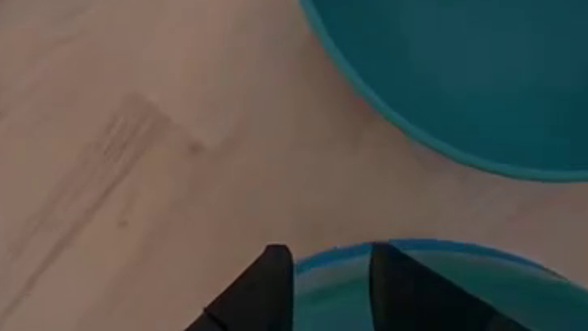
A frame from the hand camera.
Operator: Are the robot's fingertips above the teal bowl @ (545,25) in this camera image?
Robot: no
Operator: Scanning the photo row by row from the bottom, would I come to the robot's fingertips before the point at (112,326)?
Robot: no
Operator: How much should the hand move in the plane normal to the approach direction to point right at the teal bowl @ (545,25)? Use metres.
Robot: 0.085 m right, 0.041 m up
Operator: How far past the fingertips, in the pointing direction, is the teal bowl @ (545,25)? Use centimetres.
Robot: 10.5 cm
